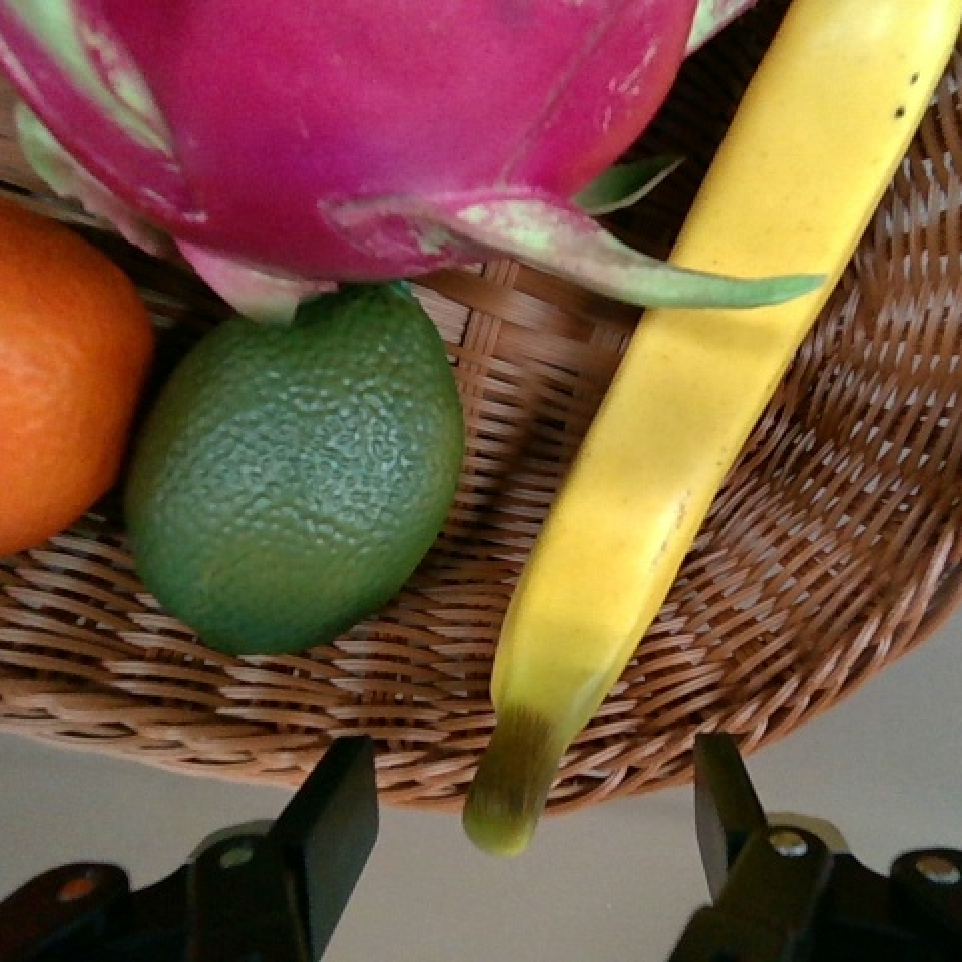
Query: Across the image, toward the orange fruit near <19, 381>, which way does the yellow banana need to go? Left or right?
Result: left
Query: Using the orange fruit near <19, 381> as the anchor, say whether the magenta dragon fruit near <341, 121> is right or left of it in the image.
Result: right
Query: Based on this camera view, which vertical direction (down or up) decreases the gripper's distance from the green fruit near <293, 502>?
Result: up
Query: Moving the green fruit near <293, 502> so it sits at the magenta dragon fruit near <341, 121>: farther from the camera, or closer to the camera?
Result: closer
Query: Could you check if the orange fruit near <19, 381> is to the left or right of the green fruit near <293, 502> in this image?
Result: left
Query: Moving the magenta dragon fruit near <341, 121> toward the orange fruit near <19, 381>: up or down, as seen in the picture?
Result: down
